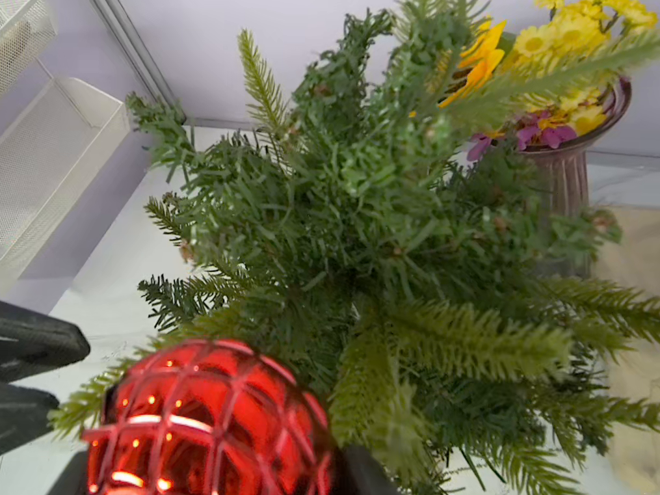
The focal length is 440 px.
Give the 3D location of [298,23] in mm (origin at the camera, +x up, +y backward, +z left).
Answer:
(284, -591, 46)

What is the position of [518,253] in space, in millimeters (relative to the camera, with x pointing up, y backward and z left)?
(-1, -174, -62)

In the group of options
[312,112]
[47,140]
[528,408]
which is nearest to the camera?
[312,112]

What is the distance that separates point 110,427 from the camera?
7.0cm

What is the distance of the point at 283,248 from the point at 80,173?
530mm

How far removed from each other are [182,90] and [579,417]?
76.9 cm

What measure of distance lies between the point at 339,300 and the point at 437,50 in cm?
9.1

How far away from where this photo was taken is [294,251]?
167mm

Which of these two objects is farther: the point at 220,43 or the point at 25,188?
the point at 220,43

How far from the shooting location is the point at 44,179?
1.879 feet

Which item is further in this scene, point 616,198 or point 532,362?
point 616,198

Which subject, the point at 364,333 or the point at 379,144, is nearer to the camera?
the point at 379,144

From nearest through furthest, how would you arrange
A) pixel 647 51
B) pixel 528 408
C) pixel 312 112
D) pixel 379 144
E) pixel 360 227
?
pixel 379 144 < pixel 312 112 < pixel 360 227 < pixel 647 51 < pixel 528 408

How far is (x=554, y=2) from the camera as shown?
1.065 feet

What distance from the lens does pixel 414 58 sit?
0.513ft

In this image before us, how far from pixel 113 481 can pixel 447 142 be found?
100 mm

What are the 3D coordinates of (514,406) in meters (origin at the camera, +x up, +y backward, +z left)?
(-0.062, -0.214, -0.073)

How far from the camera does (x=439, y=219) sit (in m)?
0.159

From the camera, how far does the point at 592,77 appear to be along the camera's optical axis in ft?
0.658

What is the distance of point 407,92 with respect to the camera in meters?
0.164

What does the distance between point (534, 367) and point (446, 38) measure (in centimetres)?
9.9

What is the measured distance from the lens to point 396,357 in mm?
165
